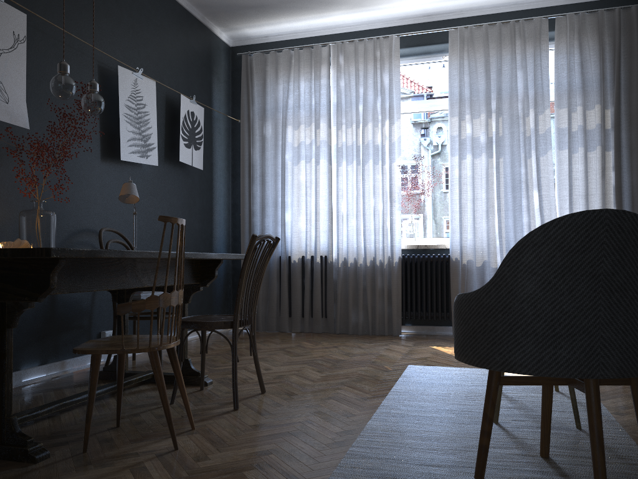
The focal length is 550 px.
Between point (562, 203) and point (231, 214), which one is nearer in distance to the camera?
point (562, 203)

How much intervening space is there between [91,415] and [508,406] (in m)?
1.79

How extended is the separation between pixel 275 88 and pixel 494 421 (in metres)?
4.07

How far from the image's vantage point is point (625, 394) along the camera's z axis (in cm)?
279

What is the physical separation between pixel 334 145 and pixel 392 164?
60 centimetres

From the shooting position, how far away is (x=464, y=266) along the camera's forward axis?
4871mm

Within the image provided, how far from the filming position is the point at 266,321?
5.44 metres

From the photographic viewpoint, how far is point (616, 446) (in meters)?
1.99

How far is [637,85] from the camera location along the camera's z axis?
452cm

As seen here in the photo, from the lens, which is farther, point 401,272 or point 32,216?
point 401,272

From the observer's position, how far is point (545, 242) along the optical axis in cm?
150

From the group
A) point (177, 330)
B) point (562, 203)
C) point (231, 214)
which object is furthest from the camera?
point (231, 214)

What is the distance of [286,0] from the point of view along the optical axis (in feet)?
16.1

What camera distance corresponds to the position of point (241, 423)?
2319 mm

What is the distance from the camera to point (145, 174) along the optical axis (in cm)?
431

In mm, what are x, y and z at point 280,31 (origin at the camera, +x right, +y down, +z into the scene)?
(-392, -2178, 5555)

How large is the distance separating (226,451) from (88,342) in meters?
0.67

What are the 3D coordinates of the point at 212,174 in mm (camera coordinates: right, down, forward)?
(-1040, -720, 5376)

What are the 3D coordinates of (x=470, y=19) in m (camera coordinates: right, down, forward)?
(1.41, -2.12, 5.12)

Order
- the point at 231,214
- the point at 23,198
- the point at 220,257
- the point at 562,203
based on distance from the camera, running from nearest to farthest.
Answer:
the point at 220,257, the point at 23,198, the point at 562,203, the point at 231,214

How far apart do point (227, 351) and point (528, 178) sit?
9.47 ft

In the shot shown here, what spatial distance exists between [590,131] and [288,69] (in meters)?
2.80

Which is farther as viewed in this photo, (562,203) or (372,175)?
(372,175)
